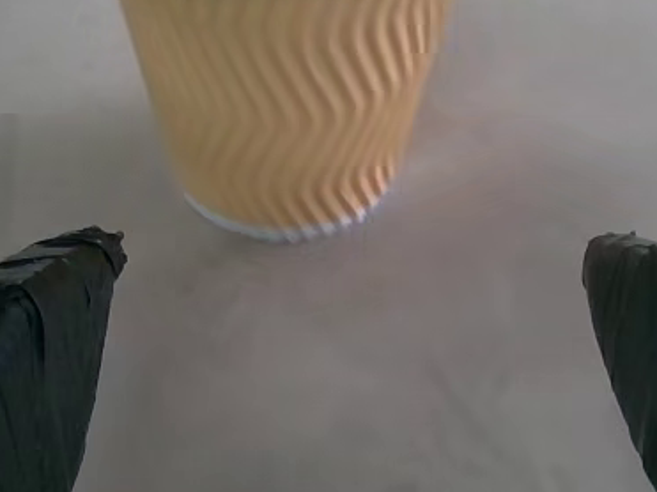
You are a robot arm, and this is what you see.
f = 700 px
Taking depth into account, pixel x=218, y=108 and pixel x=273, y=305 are 0.04 metres apart.
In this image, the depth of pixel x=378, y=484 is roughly 0.12 metres.
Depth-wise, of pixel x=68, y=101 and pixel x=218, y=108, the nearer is pixel x=218, y=108.
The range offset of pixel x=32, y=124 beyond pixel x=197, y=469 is 0.06 metres.
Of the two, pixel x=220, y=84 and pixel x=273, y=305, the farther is pixel x=273, y=305.
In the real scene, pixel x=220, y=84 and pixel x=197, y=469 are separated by 0.06 metres, point to point.
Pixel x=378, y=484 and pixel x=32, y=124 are 0.12 metres apart.
